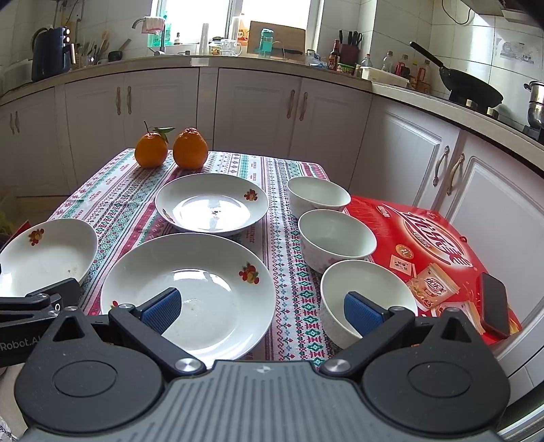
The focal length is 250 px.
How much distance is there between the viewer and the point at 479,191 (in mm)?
515

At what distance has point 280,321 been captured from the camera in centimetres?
26.3

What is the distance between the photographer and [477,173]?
0.517 m

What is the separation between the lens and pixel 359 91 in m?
1.044

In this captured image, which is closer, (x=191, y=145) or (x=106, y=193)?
(x=106, y=193)

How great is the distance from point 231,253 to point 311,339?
0.138 meters

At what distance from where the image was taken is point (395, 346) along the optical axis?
72mm

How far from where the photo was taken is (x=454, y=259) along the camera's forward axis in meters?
0.421

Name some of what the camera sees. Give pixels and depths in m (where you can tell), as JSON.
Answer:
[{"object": "phone", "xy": [495, 303]}, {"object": "bench", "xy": [292, 326], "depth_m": 0.259}, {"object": "red box", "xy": [425, 231], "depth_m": 0.487}]

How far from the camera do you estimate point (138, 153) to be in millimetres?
505

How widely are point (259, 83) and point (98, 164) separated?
0.949 m

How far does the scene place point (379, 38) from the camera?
103.5cm

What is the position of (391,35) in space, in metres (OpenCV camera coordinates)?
(0.762, -1.183, 1.014)

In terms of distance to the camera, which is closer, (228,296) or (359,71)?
(228,296)

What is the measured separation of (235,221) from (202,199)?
3.46 inches

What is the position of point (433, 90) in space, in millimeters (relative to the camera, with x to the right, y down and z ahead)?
(1046, -877, 1107)

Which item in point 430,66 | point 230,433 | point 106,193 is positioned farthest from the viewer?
point 430,66

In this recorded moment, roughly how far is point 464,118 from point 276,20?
1.398m
